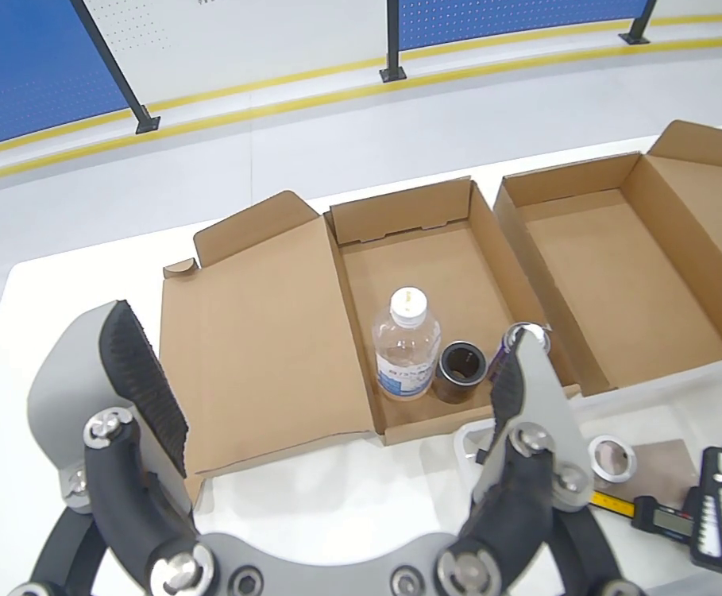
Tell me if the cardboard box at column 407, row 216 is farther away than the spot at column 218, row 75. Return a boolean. False
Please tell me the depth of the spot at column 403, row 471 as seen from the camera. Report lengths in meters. Approximately 0.419m
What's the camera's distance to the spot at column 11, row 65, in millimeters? Approximately 1825mm
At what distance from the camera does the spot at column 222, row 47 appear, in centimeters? Approximately 202.1cm
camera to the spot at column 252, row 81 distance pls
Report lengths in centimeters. Approximately 221.0cm
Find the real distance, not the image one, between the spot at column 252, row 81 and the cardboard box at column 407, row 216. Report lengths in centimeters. Approximately 212.0cm
